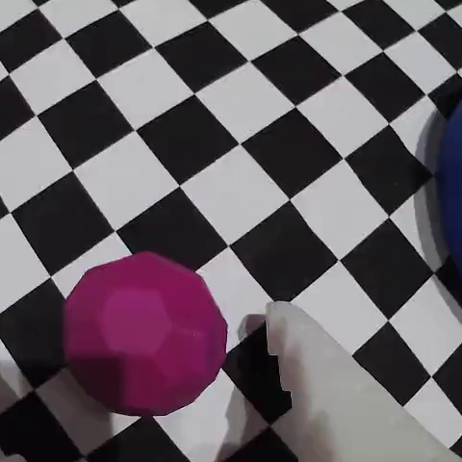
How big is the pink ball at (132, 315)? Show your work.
Physical size ≈ 3.2 cm
Opposite edges: (107, 264), (179, 408)
Size in the image = √((179 − 107)² + (408 − 264)²) = 161 px
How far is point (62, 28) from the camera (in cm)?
15.0
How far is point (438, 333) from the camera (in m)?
0.128
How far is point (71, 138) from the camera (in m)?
0.137
